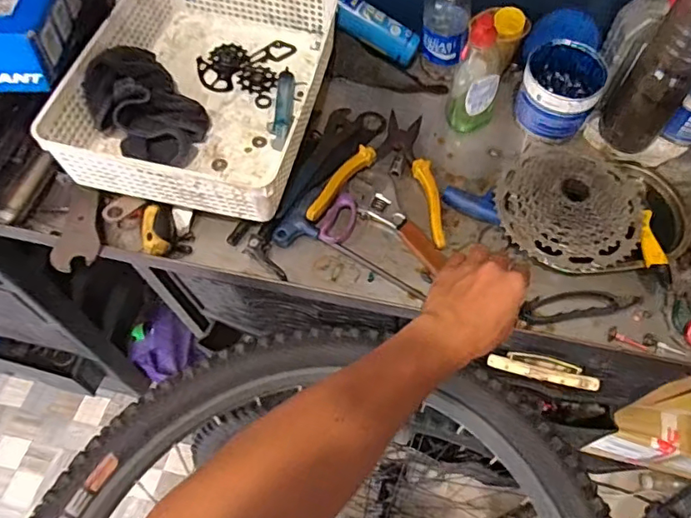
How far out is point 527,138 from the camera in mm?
689

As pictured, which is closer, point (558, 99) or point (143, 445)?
point (558, 99)

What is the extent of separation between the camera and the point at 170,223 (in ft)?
2.133

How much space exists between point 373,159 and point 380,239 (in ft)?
0.351

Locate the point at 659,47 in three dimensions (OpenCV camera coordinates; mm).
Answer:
(352, -237, 541)

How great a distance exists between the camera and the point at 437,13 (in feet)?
2.140

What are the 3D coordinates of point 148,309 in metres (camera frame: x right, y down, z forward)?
(-0.436, 0.111, 1.295)

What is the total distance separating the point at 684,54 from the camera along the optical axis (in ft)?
1.724

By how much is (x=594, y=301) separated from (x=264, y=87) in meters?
0.492

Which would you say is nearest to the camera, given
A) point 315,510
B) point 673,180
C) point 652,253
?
point 315,510

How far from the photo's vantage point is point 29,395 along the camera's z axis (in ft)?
4.802

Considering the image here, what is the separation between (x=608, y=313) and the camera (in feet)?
1.819

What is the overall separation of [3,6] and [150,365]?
85.9cm

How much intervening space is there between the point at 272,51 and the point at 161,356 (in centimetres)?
79.1

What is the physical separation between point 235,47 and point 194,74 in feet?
0.234

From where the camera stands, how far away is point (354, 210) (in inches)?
25.02

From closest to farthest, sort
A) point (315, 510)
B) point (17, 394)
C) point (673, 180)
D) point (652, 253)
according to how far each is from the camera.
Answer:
point (315, 510) → point (652, 253) → point (673, 180) → point (17, 394)

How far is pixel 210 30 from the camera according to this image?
29.85 inches

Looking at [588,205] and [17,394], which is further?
[17,394]

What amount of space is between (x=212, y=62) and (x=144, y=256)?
27.6cm

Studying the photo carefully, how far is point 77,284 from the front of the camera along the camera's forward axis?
1.061 meters

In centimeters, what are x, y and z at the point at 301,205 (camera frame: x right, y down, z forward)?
(-4.8, -6.5, 64.2)

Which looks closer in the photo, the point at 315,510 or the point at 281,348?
the point at 315,510
